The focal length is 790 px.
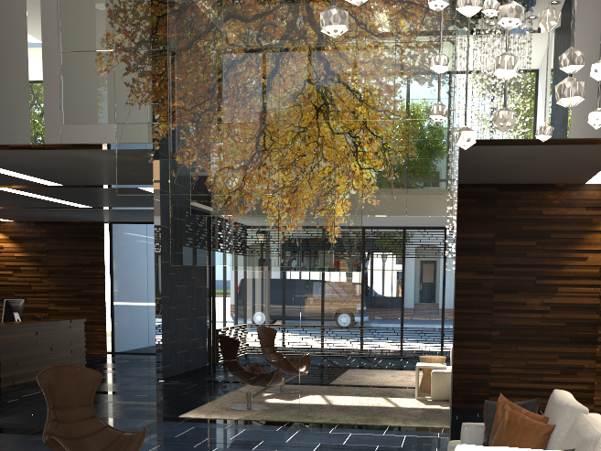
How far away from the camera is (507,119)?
1482 mm

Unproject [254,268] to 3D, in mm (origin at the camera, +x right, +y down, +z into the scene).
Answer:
(-423, 403, 7411)

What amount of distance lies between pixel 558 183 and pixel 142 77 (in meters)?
5.37

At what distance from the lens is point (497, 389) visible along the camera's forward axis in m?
9.70

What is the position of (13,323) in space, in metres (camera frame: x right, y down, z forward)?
(-4.34, 1.49, 12.10)

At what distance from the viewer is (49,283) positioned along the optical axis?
17.3m

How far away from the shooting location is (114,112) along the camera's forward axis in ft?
22.3

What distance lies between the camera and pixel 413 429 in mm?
7007

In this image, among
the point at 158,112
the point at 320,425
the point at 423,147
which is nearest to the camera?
the point at 423,147

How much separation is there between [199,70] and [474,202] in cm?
450

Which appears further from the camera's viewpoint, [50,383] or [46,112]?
[46,112]

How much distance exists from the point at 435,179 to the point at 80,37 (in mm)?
3093

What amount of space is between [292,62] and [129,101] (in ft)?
4.47

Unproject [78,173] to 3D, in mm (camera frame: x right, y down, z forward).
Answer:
(-2634, -580, 9848)

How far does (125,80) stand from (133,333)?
442 inches

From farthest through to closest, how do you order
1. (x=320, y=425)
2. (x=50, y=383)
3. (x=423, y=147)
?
(x=320, y=425) → (x=423, y=147) → (x=50, y=383)

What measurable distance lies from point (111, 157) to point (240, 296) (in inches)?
89.1

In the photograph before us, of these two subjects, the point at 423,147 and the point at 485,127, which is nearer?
the point at 423,147

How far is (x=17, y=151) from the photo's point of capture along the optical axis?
8347mm

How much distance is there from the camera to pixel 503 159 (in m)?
8.13

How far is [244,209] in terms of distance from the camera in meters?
6.51

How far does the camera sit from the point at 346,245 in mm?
7263
